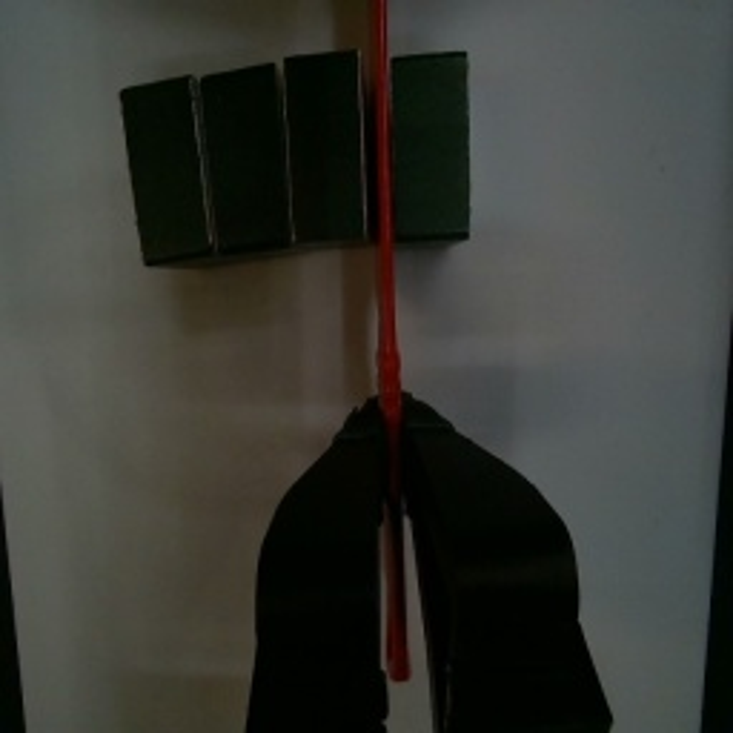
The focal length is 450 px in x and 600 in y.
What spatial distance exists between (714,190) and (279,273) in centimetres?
14.7

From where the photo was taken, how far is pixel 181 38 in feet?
0.490

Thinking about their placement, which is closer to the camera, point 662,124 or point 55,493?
point 662,124

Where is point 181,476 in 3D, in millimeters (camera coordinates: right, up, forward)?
(-71, -31, 168)

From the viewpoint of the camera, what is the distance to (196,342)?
0.530 ft

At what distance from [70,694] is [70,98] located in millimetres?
173

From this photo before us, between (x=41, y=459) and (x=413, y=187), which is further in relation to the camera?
(x=41, y=459)

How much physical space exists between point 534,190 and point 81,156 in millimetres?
157

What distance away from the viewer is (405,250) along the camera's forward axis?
154 millimetres

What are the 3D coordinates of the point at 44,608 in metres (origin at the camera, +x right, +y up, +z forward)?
(-0.130, -0.072, 0.178)

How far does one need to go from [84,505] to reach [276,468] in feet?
0.253

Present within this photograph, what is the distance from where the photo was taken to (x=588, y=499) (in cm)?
16.0

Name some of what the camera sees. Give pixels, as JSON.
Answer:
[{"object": "roll", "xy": [387, 276]}]

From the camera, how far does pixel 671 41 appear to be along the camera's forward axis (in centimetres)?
14.1

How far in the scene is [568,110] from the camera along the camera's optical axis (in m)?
0.146

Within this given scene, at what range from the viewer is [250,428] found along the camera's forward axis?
164 millimetres

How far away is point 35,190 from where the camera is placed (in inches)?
6.23

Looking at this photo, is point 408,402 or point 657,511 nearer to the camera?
point 408,402
